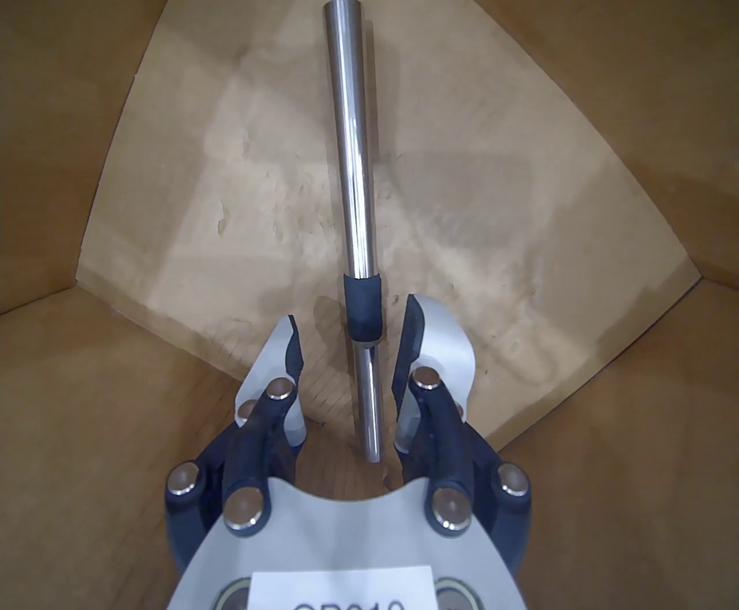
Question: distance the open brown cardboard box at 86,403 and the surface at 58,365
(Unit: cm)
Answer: Straight line: 2.6 centimeters.

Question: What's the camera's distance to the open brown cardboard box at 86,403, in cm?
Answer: Looks like 12.4 centimeters.

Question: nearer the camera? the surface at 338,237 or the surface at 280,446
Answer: That would be the surface at 280,446.

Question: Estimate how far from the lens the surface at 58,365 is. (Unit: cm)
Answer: Maybe 12.9 centimeters.

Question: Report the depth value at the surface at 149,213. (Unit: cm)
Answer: Maybe 13.6 centimeters.

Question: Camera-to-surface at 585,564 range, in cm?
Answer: The depth is 11.4 centimeters.

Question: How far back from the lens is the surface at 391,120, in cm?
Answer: Roughly 11.9 centimeters from the viewpoint.

